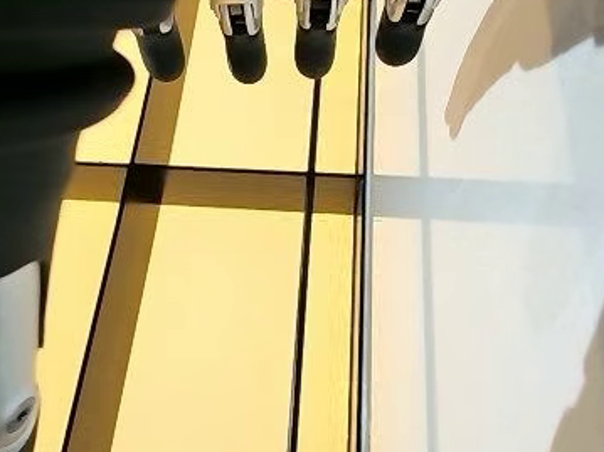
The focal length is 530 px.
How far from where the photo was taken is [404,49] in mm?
156

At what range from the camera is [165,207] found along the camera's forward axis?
686mm

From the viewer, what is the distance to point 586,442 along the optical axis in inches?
6.69

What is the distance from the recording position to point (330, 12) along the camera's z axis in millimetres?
157

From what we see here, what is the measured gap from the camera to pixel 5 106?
51 millimetres

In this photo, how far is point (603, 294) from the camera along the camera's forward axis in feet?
0.570
